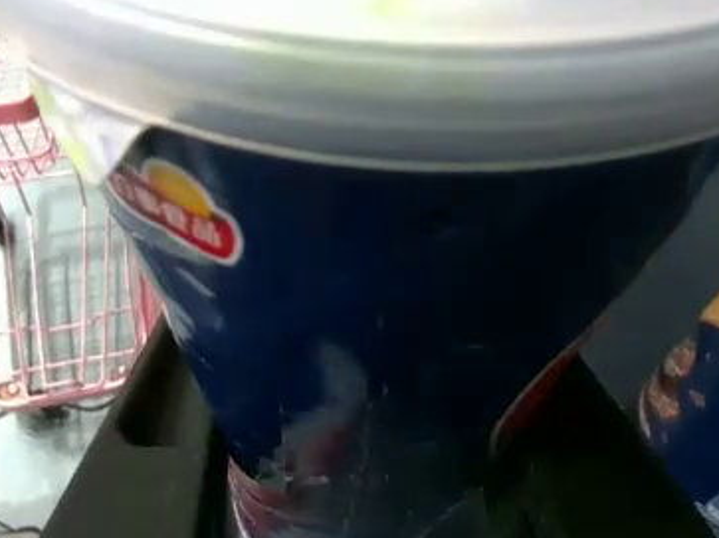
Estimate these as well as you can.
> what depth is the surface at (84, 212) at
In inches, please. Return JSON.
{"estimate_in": 55.6}
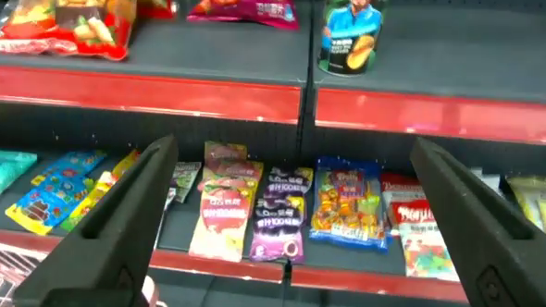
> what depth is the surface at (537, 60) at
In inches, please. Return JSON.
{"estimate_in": 15.3}
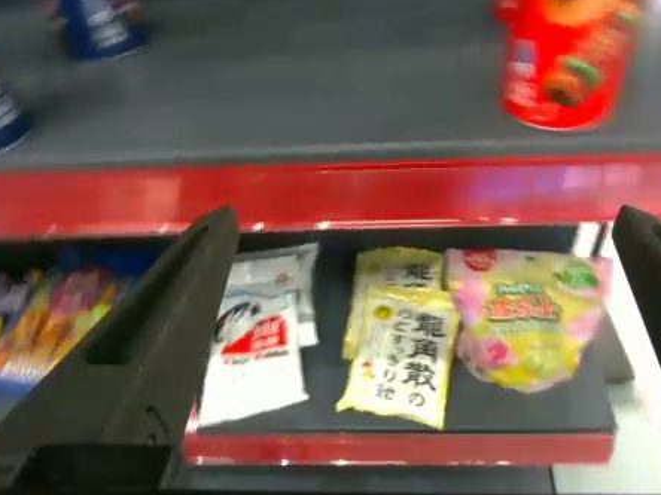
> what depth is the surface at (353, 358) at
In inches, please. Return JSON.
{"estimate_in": 26.2}
